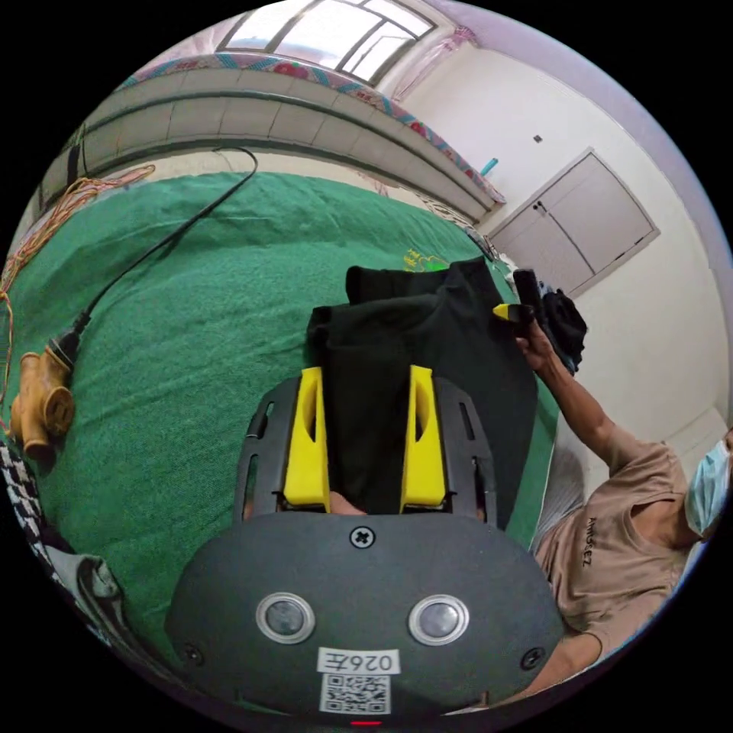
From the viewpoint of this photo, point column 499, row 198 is 60.3 in away.
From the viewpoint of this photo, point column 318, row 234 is 9.6 in away.
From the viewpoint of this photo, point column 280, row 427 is 3.2 in away.
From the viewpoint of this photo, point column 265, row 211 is 7.9 in away.
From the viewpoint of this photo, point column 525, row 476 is 10.3 in away.
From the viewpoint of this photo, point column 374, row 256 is 11.3 in away.
